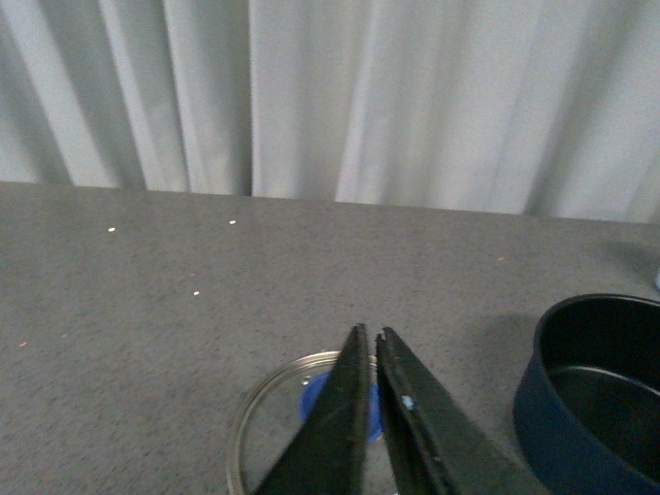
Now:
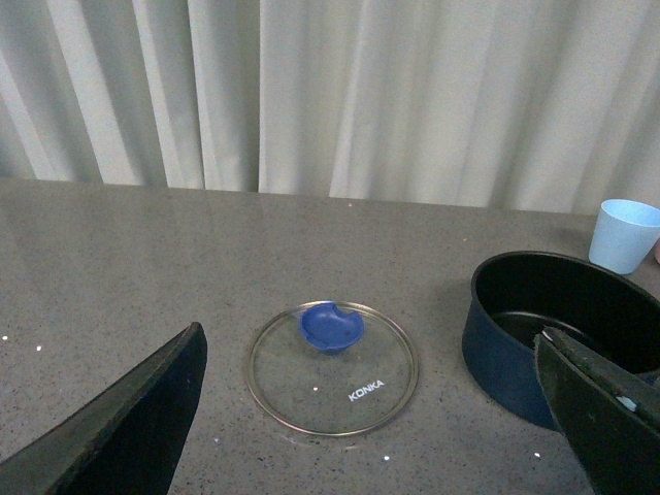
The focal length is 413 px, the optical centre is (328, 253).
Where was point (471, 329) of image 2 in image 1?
[533, 408]
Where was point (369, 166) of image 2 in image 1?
[383, 166]
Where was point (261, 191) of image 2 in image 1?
[255, 194]
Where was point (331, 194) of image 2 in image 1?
[338, 198]
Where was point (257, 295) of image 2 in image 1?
[247, 340]
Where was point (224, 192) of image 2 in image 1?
[212, 196]
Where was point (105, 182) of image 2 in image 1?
[75, 183]
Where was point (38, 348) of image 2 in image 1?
out of view
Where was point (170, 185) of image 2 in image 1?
[150, 187]
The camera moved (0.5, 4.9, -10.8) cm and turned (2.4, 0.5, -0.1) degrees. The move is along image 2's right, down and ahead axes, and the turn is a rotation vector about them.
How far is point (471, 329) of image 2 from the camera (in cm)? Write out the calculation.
In image 1: (533, 408)
Lens distortion: small
Corrected for the turn = (533, 408) rotated by (-2.4, -0.5, 0.1) degrees = (532, 428)
Shift in y = 428 - 329 = 99 px
Pixels from centre = 428 - 253 = 175 px
Depth = (focal length * move down - pixels from centre * move ahead) / shift = (413 * 4.9 - 175 * (-10.8)) / 99 = (2023.7 - (-1890)) / 99 = 3913.7 / 99 = 39.5 cm
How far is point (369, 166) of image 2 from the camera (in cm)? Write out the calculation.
In image 1: (383, 166)
Lens distortion: small
Corrected for the turn = (383, 166) rotated by (-2.4, -0.5, 0.1) degrees = (379, 184)
Shift in y = 184 - 166 = 18 px
Pixels from centre = 184 - 253 = -69 px
Depth = (focal length * move down - pixels from centre * move ahead) / shift = (413 * 4.9 - (-69) * (-10.8)) / 18 = (2023.7 - 745.2) / 18 = 1278.5 / 18 = 71.0 cm
